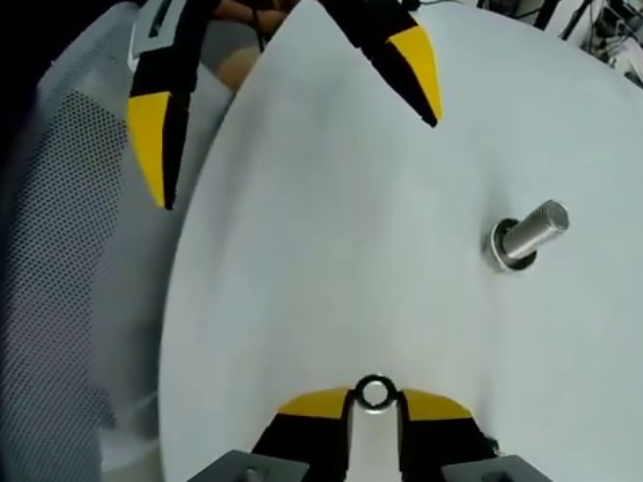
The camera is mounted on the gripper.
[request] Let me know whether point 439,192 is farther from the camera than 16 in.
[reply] No
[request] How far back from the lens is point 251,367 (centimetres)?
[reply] 16.3 cm.
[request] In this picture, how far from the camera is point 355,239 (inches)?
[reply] Its depth is about 7.2 in.
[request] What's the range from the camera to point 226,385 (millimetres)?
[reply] Roughly 161 mm from the viewpoint.
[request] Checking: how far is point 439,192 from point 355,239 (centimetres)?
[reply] 6.9 cm or so.
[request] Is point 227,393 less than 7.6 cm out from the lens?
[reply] No
